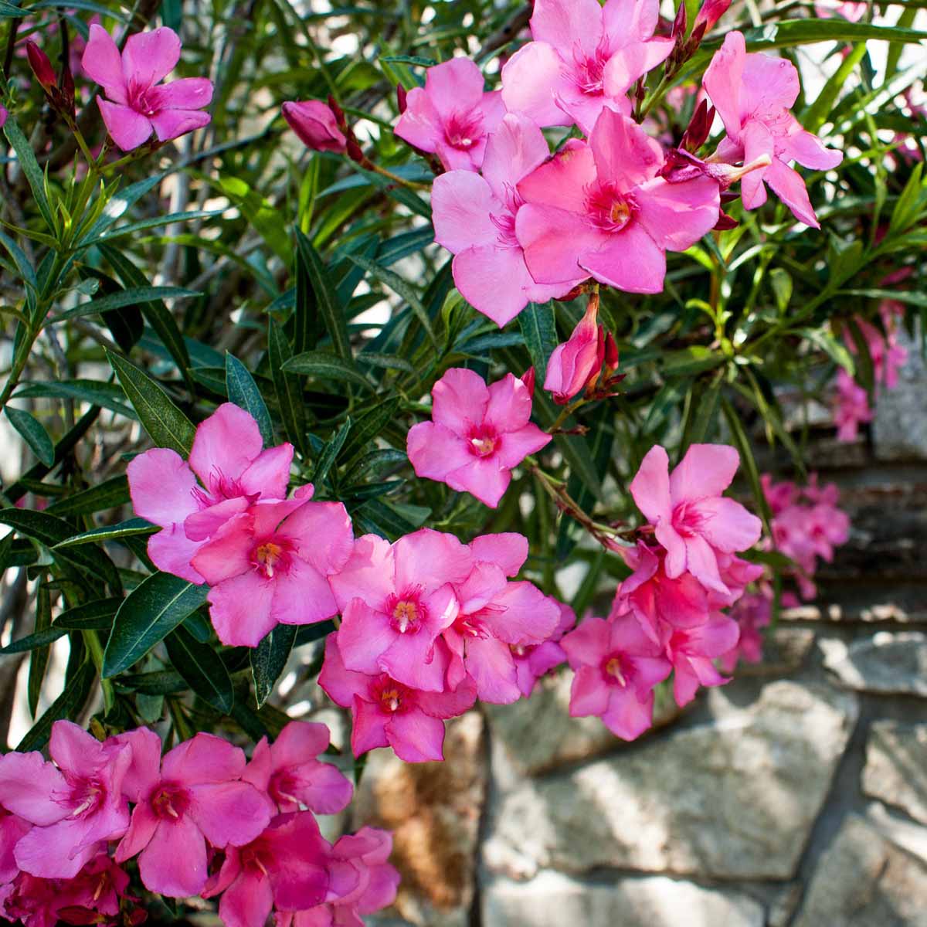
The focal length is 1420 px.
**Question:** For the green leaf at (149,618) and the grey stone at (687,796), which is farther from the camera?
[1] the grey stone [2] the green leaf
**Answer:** [1]

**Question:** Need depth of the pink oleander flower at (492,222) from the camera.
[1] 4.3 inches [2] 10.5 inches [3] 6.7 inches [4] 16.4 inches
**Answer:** [4]

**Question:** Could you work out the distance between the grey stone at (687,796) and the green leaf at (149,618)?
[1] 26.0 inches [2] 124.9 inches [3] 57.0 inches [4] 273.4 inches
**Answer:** [1]

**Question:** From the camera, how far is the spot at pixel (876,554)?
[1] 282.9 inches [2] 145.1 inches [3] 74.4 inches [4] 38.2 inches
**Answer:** [4]

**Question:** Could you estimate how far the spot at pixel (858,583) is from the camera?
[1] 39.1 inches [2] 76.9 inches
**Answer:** [1]

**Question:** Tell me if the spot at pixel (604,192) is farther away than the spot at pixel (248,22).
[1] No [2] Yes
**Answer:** [1]

